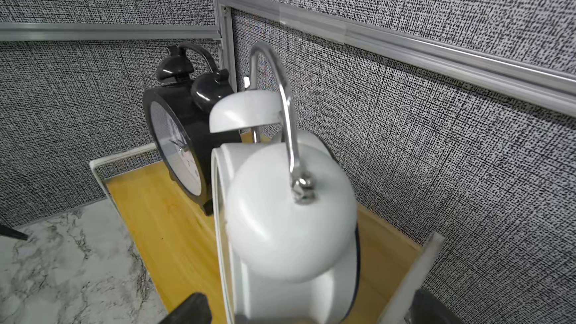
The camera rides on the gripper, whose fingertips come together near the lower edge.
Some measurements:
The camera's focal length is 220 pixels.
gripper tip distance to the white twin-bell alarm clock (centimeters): 5
